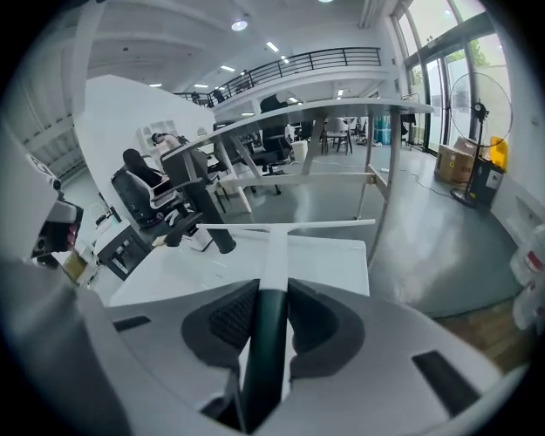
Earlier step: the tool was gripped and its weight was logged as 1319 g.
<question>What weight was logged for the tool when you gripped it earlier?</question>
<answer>The logged weight was 1319 g.</answer>
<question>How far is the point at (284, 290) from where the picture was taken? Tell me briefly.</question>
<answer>About 4 in.</answer>
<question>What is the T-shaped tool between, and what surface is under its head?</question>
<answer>The tool is between your two gripper fingers, with a white tabletop under its head.</answer>
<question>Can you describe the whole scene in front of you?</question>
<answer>You are in a bright, open indoor workspace with white walls, a shiny grey floor and a railed upper level. Your gripper holds a T-shaped tool with a dark handle over a white tabletop. Beyond it are another table, office chairs, a person sitting at the left, and cardboard boxes and a standing fan near the tall windows.</answer>
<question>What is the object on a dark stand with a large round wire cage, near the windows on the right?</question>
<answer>A standing fan</answer>
